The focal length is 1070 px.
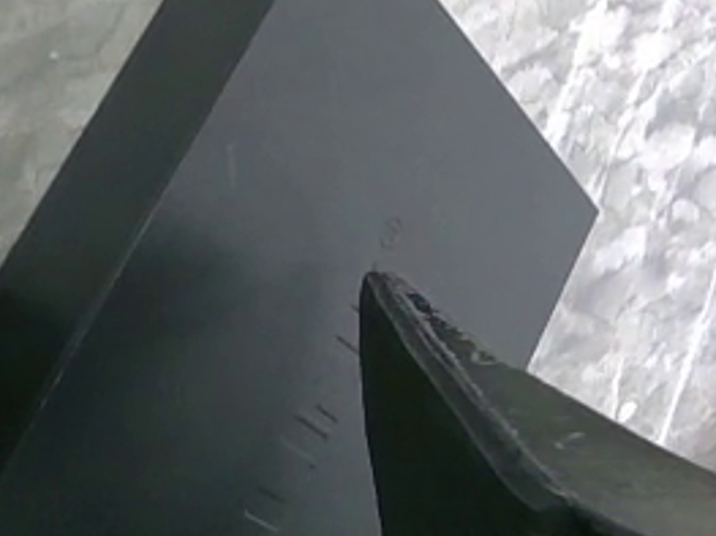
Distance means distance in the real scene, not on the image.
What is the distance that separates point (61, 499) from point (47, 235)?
0.120 feet

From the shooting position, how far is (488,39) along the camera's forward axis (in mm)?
227

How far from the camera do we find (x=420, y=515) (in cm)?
11.1

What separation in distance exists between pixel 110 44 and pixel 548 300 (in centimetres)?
9.9

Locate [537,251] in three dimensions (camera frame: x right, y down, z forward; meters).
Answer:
(0.033, -0.003, 0.206)

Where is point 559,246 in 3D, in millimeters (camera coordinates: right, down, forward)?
(38, -5, 211)

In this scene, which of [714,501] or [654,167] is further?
[654,167]

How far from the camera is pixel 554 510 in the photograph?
0.073m

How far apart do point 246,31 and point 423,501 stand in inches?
2.80

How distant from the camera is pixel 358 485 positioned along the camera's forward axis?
7.14 inches

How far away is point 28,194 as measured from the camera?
153 millimetres

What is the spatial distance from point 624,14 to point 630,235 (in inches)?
2.28

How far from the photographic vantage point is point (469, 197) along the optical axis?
18.7 cm

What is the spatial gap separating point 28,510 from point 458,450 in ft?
0.220

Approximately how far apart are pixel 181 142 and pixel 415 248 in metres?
0.051

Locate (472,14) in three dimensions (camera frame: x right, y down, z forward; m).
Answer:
(0.023, -0.052, 0.222)

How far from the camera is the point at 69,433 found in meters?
0.138

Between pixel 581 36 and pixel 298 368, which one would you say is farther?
pixel 581 36

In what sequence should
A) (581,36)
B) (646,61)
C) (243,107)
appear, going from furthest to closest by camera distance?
(646,61) > (581,36) > (243,107)

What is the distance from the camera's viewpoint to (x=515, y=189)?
0.197m

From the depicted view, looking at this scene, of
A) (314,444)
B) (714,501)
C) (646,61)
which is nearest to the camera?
(714,501)

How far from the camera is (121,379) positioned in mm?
142

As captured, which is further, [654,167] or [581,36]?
[654,167]
